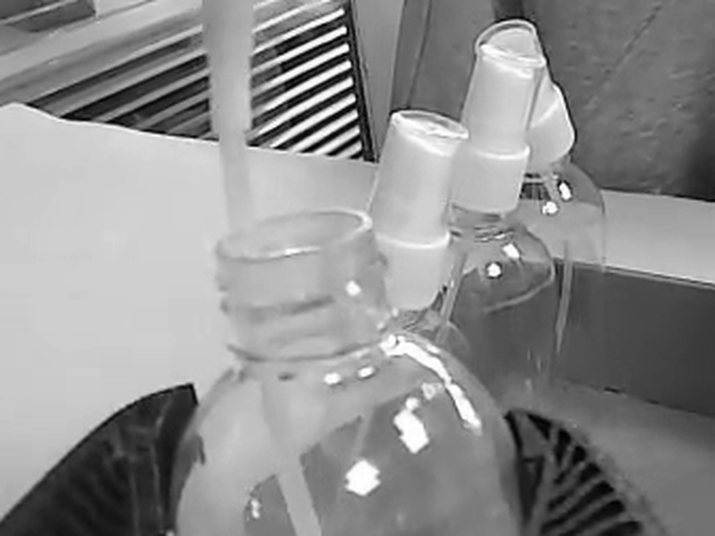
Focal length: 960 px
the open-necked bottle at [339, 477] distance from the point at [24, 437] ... 12 inches
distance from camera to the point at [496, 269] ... 11 inches
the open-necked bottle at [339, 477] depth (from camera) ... 4 inches
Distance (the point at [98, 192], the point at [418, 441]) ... 20 inches
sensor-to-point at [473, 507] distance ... 5 inches
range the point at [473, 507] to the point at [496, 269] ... 7 inches
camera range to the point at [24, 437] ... 15 inches
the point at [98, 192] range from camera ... 23 inches
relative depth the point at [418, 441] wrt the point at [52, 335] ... -13 inches
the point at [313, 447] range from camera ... 4 inches
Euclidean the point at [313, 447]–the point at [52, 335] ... 14 inches
